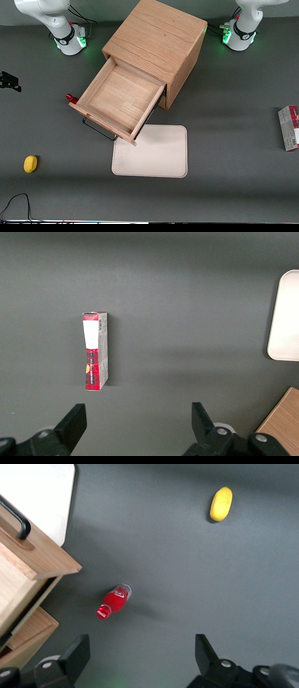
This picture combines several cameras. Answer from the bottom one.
Input: Right or left: which way to slide the gripper toward the bottle near <114, 602>?
Output: Left.
Input: In the direction the gripper is pointing, how far off is the bottle near <114, 602>? (in centimetres) A rough figure will do.
Output: 28 cm.
